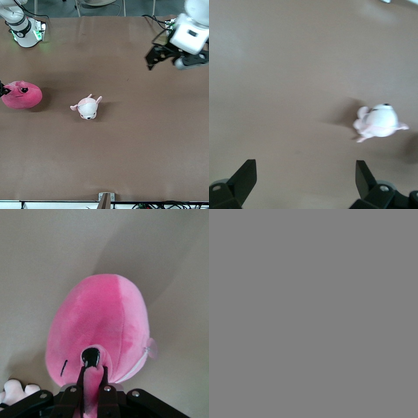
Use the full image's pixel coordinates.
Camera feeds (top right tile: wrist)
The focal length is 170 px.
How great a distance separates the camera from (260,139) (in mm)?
644

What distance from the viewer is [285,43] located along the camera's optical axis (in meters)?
0.59

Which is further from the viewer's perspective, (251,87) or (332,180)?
(332,180)

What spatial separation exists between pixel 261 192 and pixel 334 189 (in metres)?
0.31

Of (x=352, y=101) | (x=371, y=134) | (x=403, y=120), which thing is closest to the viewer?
(x=371, y=134)

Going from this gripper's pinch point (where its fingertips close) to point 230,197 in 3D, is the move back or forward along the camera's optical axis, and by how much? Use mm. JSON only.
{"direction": "back", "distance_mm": 65}

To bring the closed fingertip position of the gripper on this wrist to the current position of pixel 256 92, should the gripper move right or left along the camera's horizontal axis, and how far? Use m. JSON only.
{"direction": "left", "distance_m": 0.198}

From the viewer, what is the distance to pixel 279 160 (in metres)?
0.67

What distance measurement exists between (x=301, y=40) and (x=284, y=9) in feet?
0.37

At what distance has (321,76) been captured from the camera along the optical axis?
630mm

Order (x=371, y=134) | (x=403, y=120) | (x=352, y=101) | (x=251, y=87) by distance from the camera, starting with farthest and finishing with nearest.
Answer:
1. (x=403, y=120)
2. (x=352, y=101)
3. (x=251, y=87)
4. (x=371, y=134)

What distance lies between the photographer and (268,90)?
615 millimetres

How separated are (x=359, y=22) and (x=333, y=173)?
1.993ft

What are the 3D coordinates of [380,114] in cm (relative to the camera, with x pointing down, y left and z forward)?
(3.3, -21.3, 53.6)

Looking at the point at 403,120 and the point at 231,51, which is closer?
the point at 231,51

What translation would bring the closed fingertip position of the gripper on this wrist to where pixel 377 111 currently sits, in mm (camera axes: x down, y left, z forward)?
(-41, -216, 380)

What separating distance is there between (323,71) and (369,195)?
0.56m

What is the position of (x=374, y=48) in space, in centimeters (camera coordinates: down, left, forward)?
(-21.5, -23.3, 63.8)

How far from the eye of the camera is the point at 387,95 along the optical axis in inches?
26.74

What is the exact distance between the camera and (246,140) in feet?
2.09

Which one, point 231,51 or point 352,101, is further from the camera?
point 352,101

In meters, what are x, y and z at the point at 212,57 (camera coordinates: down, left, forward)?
(-0.159, 0.338, 0.572)

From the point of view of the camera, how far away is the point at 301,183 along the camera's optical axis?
697 millimetres

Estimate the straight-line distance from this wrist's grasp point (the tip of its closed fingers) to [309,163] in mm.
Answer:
552

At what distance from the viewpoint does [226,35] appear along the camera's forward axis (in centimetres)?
56.5

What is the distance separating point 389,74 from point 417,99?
0.573 feet

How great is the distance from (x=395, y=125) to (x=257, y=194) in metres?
0.59
